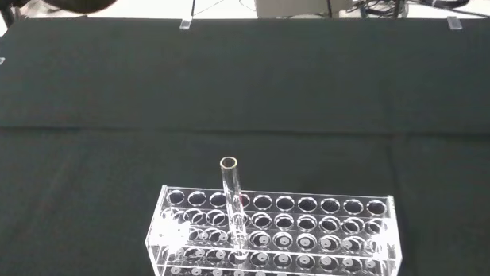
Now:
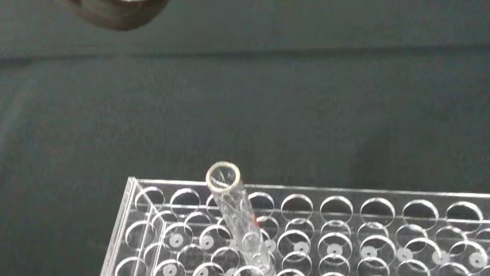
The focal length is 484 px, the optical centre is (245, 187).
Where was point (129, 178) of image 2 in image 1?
[163, 185]
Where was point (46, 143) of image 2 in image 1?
[93, 178]
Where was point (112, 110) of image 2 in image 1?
[138, 160]
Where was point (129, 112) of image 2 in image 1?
[151, 161]
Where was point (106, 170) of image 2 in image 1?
[135, 194]
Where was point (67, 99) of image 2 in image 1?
[107, 153]
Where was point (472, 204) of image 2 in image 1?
[358, 200]
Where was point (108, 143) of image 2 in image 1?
[136, 179]
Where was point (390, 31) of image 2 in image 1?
[320, 121]
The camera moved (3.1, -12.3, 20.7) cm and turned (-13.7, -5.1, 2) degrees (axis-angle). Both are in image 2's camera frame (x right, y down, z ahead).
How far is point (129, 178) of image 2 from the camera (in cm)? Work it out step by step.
In image 1: (163, 185)
Lens distortion: small
Corrected for the turn = (163, 185) rotated by (13.7, 5.1, -2) degrees = (203, 70)
Parallax in y = 70 - 178 = -108 px
Pixels from centre = 70 - 187 = -117 px
Depth = (focal length · move down - pixels from centre · move ahead) / parallax = (484 · (-12.3) - (-117) · 20.7) / (-108) = (-5953.2 - (-2421.9)) / (-108) = -3531.3 / (-108) = 32.7 cm
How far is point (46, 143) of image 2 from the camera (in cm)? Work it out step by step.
In image 1: (93, 178)
Lens distortion: small
Corrected for the turn = (93, 178) rotated by (13.7, 5.1, -2) degrees = (133, 66)
Parallax in x = 133 - 46 = 87 px
Pixels from centre = 133 - 245 = -112 px
Depth = (focal length · move right - pixels from centre · move ahead) / parallax = (484 · 3.1 - (-112) · 20.7) / 87 = (1500.4 - (-2318.4)) / 87 = 3818.8 / 87 = 43.9 cm
